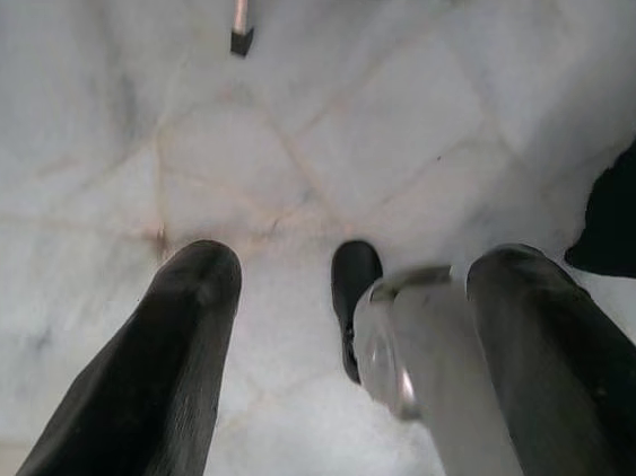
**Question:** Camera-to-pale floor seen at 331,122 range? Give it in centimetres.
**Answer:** 61.0 cm.

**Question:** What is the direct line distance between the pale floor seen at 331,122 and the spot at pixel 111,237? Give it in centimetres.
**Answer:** 33.2 cm.

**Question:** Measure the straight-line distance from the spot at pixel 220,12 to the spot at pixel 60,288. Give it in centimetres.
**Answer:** 42.4 cm.

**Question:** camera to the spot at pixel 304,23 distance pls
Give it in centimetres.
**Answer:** 60.5 cm.

